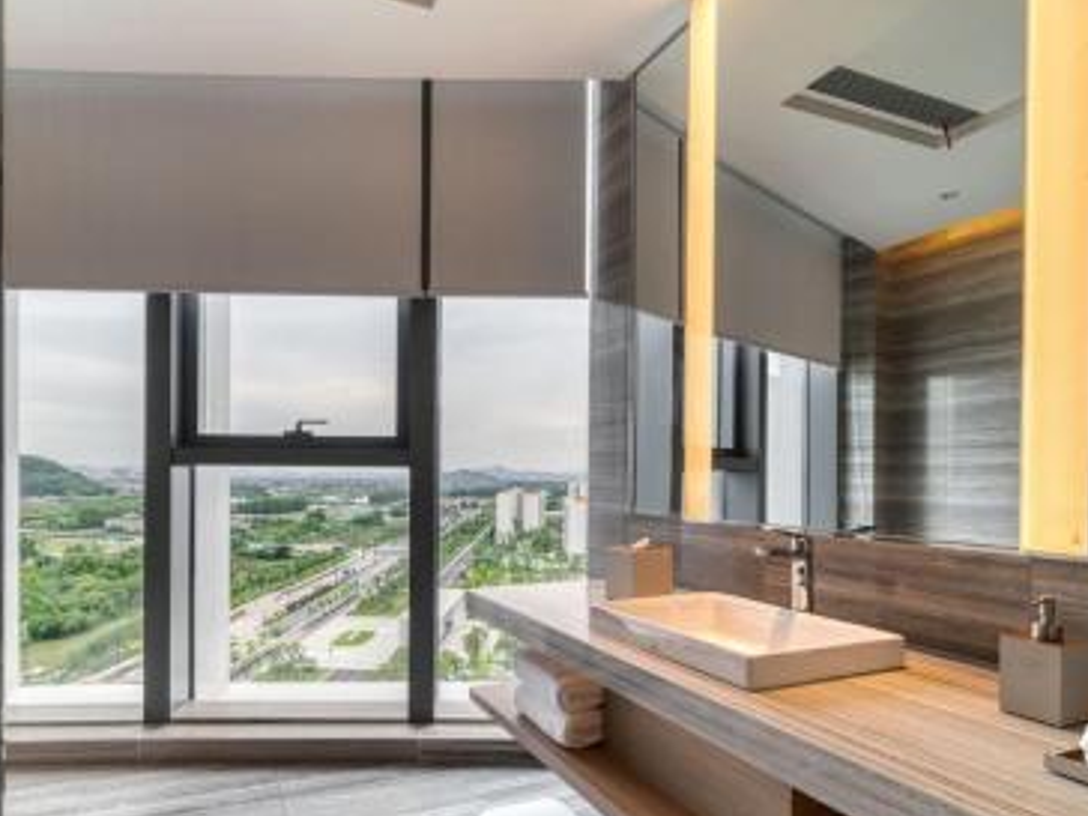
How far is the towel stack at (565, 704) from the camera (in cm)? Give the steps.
Edges: (513, 672), (604, 728)
True size ≈ 27.5 cm
Size in pixels = √((604 − 513)² + (728 − 672)²) = 107 px
Focal length ≈ 730 px
Depth = focal length × true size / size in pixels = 730 × 27.5 / 107 = 187.6 cm
